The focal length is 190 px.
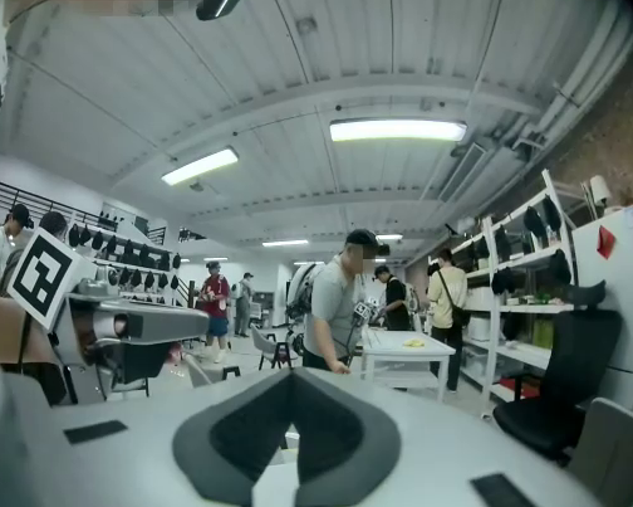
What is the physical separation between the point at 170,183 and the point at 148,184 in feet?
3.404

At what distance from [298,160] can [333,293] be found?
6.720ft

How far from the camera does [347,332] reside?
3.815 ft

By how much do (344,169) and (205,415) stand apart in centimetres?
290.8

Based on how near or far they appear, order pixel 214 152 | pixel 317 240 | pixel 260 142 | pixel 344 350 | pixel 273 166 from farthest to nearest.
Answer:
pixel 317 240 > pixel 273 166 > pixel 260 142 > pixel 214 152 > pixel 344 350

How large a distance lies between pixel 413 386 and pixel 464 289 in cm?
150.4

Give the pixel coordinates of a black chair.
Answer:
[564,385]

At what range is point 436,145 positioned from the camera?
79.22 inches

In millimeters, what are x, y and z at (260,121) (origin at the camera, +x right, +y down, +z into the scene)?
(-561, -1422, 1766)

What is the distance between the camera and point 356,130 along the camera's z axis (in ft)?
4.941

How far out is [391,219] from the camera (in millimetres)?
4103

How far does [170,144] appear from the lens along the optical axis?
1678 millimetres

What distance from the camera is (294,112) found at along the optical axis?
1.701m

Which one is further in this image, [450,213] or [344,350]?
[450,213]

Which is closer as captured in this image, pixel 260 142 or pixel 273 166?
pixel 260 142

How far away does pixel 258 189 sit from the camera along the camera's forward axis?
9.971 ft

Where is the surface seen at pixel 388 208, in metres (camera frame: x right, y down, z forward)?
(1.421, -0.900, 3.620)

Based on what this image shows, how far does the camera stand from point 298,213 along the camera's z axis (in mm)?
3897
